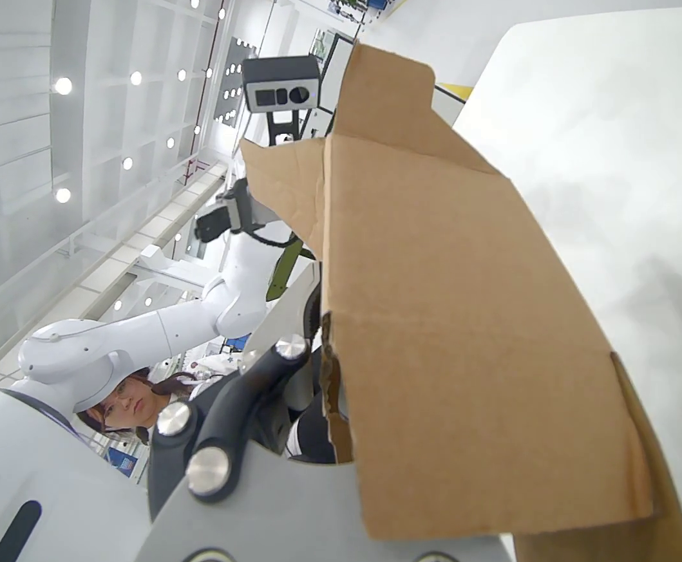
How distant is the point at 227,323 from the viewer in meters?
0.562

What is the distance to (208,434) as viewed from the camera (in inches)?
2.56

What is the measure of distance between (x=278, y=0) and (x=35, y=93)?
16.200ft

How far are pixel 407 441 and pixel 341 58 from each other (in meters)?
1.716

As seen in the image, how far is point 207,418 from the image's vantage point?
0.229ft

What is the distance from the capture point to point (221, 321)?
1.837 ft

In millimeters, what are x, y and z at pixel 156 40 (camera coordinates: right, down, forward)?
(-3183, -4120, 4709)

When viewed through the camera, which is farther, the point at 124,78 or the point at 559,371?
the point at 124,78

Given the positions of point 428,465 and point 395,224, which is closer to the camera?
point 428,465

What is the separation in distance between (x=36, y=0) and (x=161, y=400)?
5.315 metres

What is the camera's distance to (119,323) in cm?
51.1

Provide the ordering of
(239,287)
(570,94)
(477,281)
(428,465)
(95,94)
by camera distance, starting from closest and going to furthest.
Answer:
(428,465) < (477,281) < (570,94) < (239,287) < (95,94)

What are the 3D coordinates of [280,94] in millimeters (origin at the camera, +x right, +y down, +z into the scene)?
(-53, -162, 250)

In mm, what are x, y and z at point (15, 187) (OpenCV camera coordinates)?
(-4295, -1215, 3644)

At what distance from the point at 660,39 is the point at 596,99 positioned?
6.4 cm

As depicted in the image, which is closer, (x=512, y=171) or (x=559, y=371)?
(x=559, y=371)

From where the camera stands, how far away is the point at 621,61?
24.4 centimetres

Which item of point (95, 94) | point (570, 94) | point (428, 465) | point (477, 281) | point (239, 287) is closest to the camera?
point (428, 465)

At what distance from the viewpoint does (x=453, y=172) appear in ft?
0.360

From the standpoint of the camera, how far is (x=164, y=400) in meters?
0.954

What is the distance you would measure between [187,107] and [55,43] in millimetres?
2758

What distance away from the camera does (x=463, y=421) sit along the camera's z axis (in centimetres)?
6.6

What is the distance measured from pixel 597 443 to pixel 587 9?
5.329ft
